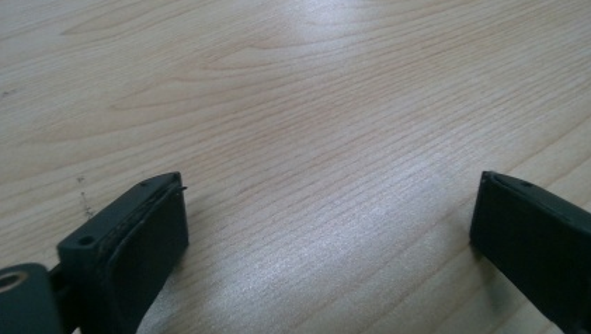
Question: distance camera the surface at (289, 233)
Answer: 9.9 cm

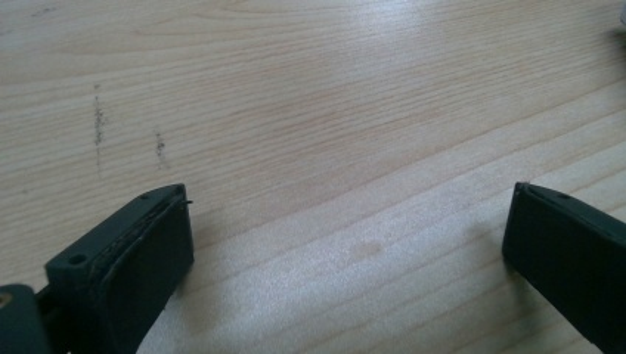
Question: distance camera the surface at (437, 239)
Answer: 9.8 cm

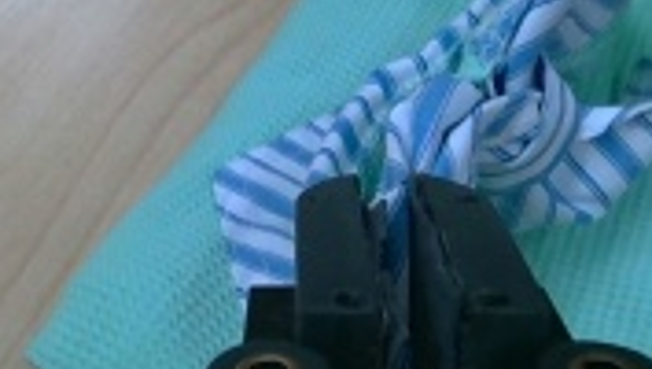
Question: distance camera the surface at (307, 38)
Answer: 20.9 cm

